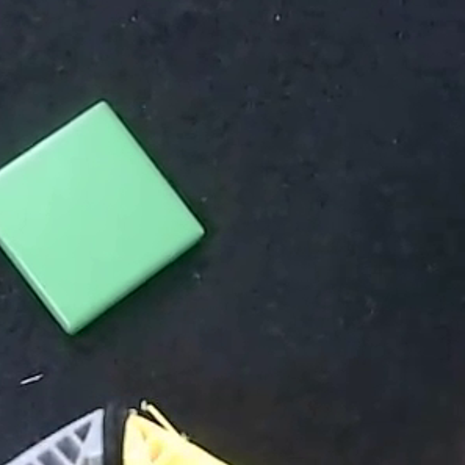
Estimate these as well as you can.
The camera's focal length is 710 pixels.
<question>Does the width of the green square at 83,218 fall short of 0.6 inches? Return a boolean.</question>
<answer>false</answer>
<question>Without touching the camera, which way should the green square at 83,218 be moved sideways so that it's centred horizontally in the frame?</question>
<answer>right</answer>
